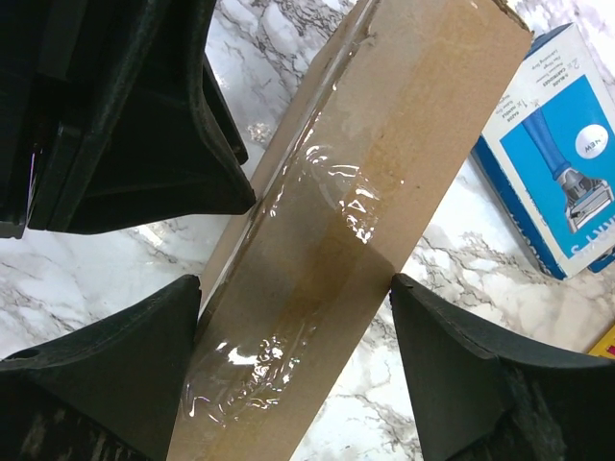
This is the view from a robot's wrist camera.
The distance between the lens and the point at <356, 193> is 13.9 cm.
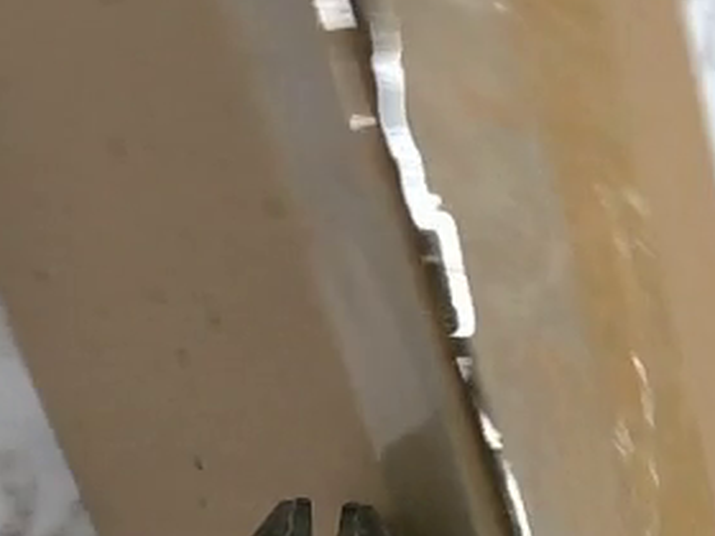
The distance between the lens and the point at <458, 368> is 13.8 cm.
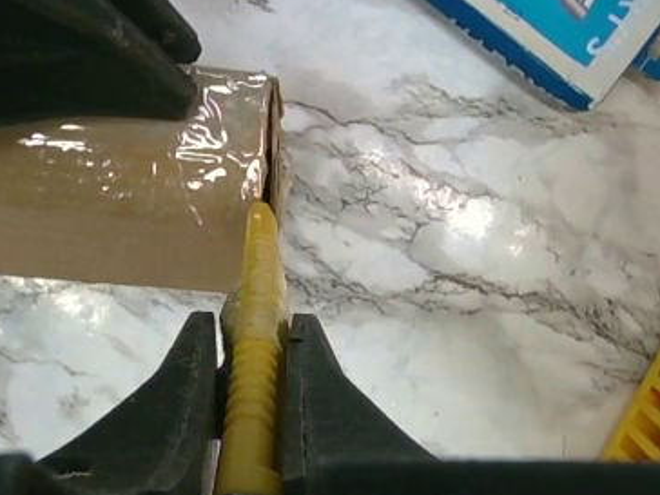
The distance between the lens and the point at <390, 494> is 3.7 cm.
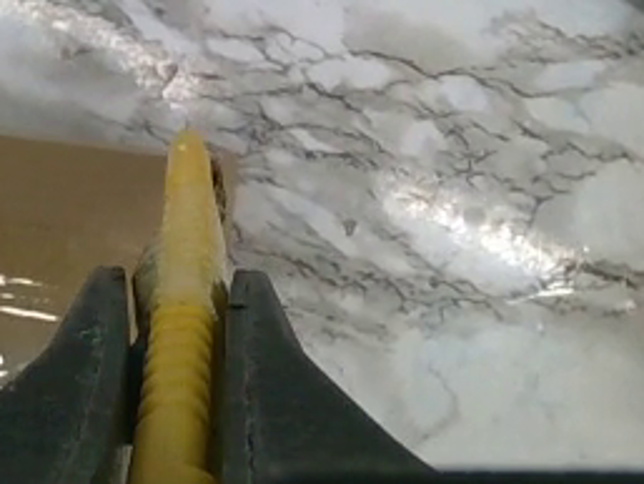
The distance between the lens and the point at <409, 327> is 41.5 cm.
